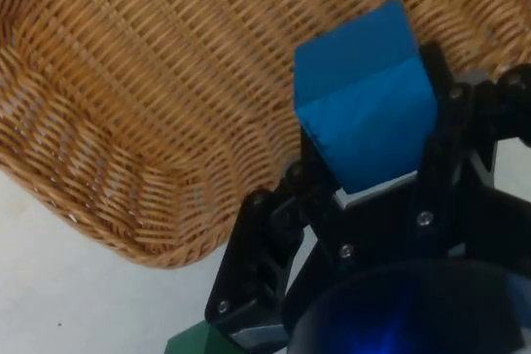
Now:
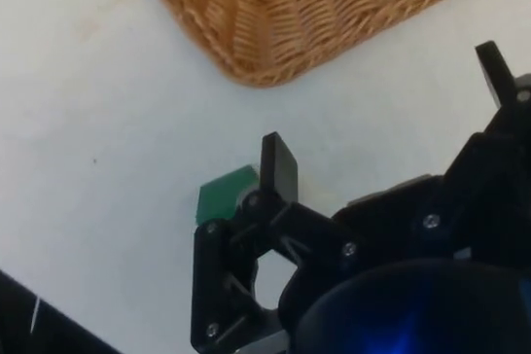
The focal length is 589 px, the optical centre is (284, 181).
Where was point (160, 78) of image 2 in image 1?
[99, 245]
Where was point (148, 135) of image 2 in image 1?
[103, 297]
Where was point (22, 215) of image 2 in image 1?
out of view
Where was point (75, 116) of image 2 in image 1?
[28, 286]
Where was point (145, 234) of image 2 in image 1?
out of view
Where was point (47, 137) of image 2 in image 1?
[9, 307]
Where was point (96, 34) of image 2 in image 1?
[26, 214]
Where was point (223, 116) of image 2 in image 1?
[171, 272]
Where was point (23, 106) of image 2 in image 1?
out of view
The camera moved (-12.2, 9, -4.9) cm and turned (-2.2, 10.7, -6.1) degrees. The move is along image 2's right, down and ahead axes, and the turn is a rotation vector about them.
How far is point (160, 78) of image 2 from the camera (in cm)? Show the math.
Same point in image 1: (99, 245)
Lens distortion: small
Without the rotation = (99, 245) rotated by (2.2, -10.7, 6.1) degrees = (-35, 199)
Disparity in x = -35 - 160 = -195 px
Pixels from centre = -35 - 284 = -319 px
Depth = (focal length * move right - pixels from centre * move ahead) / disparity = (589 * (-12.2) - (-319) * (-4.9)) / (-195) = (-7185.8 - 1563.1) / (-195) = -8748.9 / (-195) = 44.9 cm
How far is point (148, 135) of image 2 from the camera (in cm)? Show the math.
Same point in image 1: (103, 297)
Lens distortion: small
Without the rotation = (103, 297) rotated by (2.2, -10.7, 6.1) degrees = (-36, 255)
Disparity in x = -36 - 148 = -184 px
Pixels from centre = -36 - 284 = -320 px
Depth = (focal length * move right - pixels from centre * move ahead) / disparity = (589 * (-12.2) - (-320) * (-4.9)) / (-184) = (-7185.8 - 1568) / (-184) = -8753.8 / (-184) = 47.6 cm
